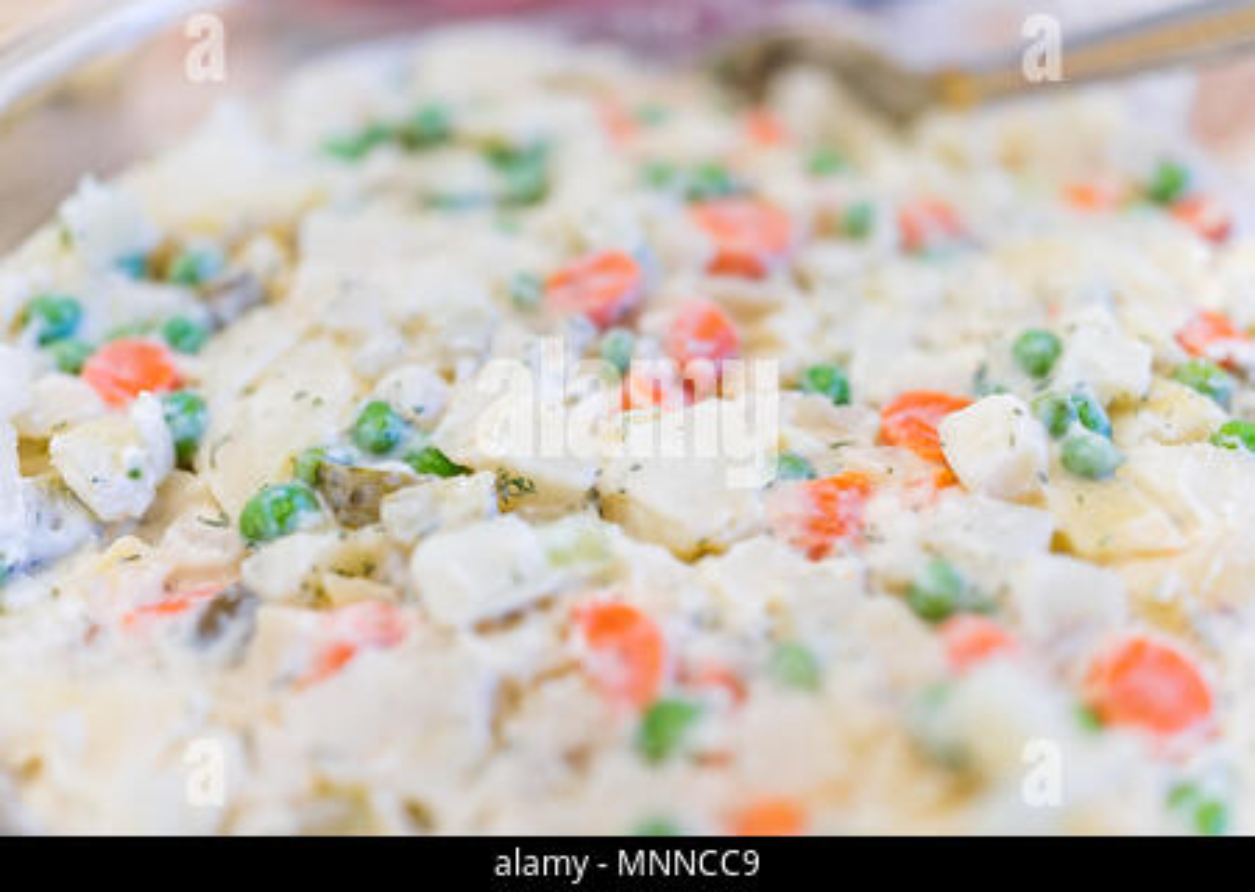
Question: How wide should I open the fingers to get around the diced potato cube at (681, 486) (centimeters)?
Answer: around 1.6 centimeters

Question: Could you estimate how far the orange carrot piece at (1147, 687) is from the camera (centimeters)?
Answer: around 18.5 centimeters

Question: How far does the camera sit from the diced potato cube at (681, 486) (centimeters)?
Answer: around 20.9 centimeters

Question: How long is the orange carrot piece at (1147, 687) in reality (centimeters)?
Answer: around 1.2 centimeters

